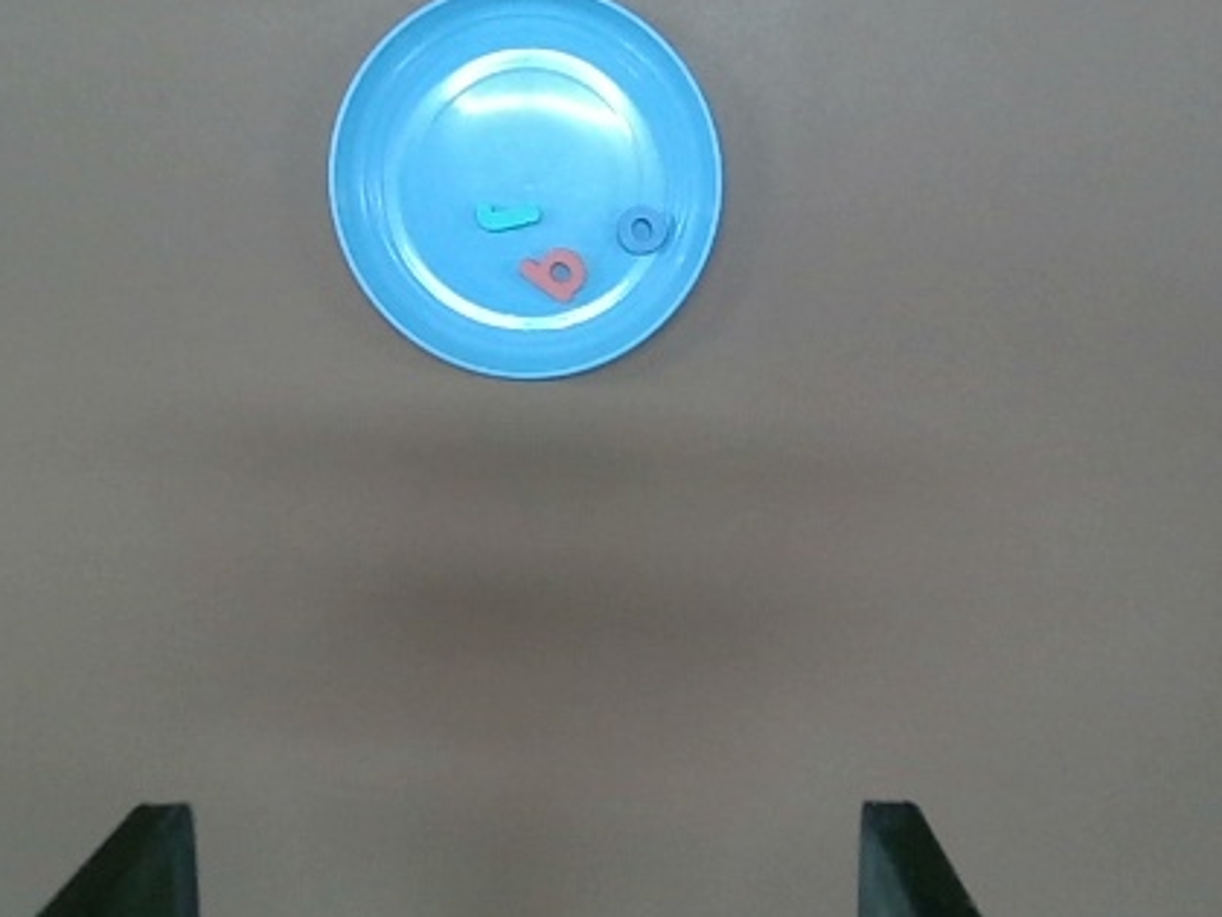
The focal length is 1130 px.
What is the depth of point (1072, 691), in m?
0.645
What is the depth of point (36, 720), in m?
0.646
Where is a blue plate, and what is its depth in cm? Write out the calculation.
Position in the image: (525, 161)
Edge pixels: (330, 179), (720, 179)
Apparent span = 720 - 330 = 390 px
Physical span ~ 19.7 cm
Distance = focal length * physical span / apparent span = 1130 * 19.7 / 390 = 57.1 cm
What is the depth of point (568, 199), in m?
0.586
